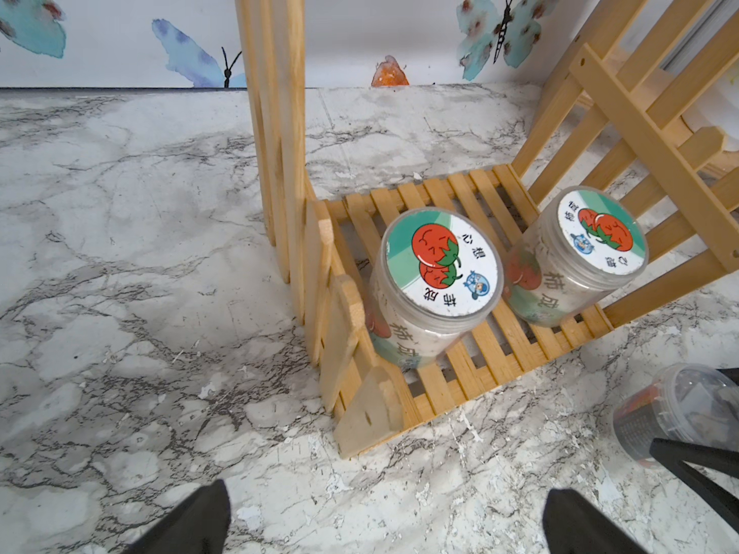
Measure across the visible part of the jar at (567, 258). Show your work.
Real size ≈ 7.4 cm
Edge pixels: (534, 223), (603, 296)
Size in the image = √((603 - 534)² + (296 - 223)²) = 100 px
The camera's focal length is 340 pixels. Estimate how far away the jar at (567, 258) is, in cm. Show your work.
Distance = focal length × real size / size in the image = 340 × 7.4 / 100 = 25.2 cm
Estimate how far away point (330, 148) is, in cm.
38.1
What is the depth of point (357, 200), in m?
0.34
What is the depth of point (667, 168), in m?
0.26
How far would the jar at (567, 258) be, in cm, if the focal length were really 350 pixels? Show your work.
Distance = focal length × real size / size in the image = 350 × 7.4 / 100 = 25.9 cm
